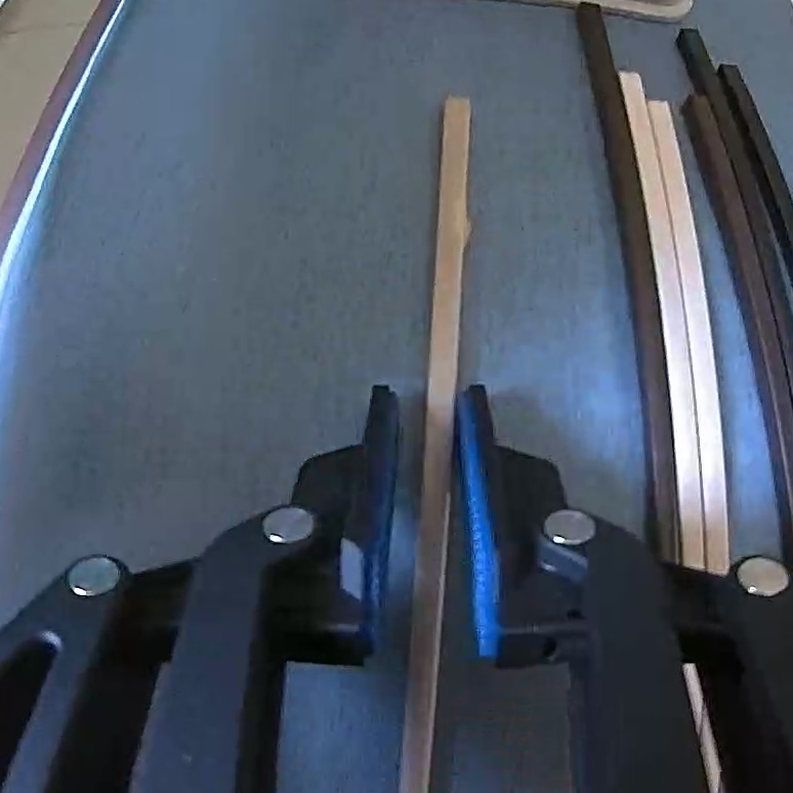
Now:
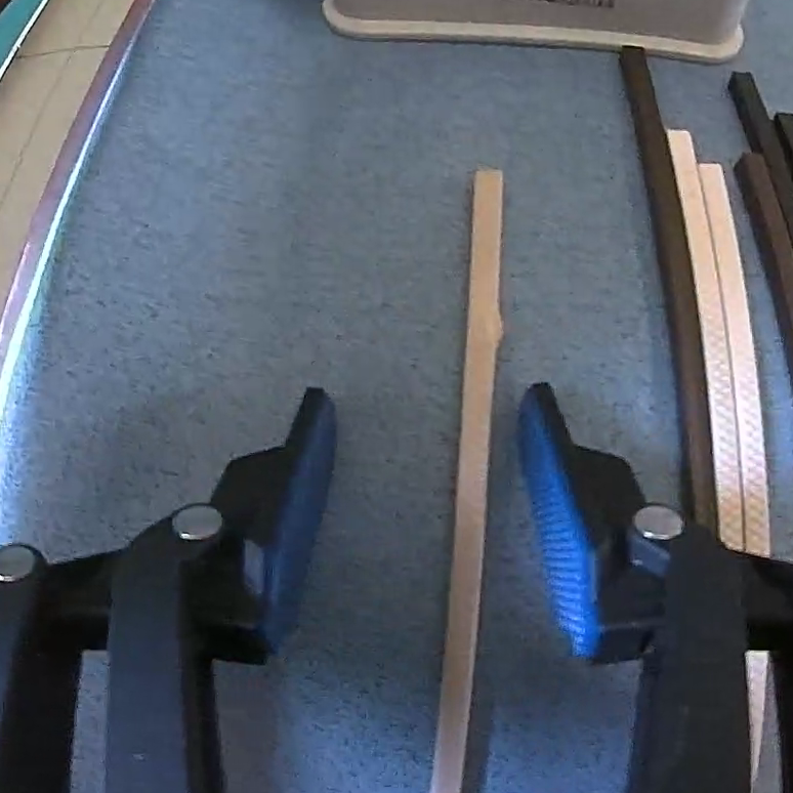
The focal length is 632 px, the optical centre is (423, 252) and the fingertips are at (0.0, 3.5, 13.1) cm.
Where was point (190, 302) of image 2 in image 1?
[173, 242]
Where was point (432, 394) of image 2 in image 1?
[402, 333]
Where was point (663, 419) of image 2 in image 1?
[621, 358]
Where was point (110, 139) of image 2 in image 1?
[109, 73]
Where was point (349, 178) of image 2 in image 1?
[328, 121]
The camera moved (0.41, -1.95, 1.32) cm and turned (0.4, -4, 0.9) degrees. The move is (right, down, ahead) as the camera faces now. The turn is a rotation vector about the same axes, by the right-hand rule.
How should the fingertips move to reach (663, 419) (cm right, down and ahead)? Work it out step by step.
Match in image 1: (621, 358)
Lens distortion: too large to triangulate
Estimated depth ≈ 12.3 cm
Right of the camera ≈ 5.0 cm
Down from the camera ≈ 3.5 cm
From the fingertips = (right, down, depth) - fingertips = (5.0, 3.5, 12.3) - (0.0, 3.5, 13.1) = (5.0, 0.0, -0.8) cm
Between the fingers? no
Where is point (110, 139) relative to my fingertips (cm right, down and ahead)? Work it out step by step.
Match in image 1: (109, 73)
Lens distortion: too large to triangulate
Estimated depth ≈ 13.7 cm
Right of the camera ≈ -7.6 cm
Down from the camera ≈ -2.7 cm
From the fingertips = (right, down, depth) - fingertips = (-7.6, -2.7, 13.7) - (0.0, 3.5, 13.1) = (-7.6, -6.2, 0.6) cm
Between the fingers? no
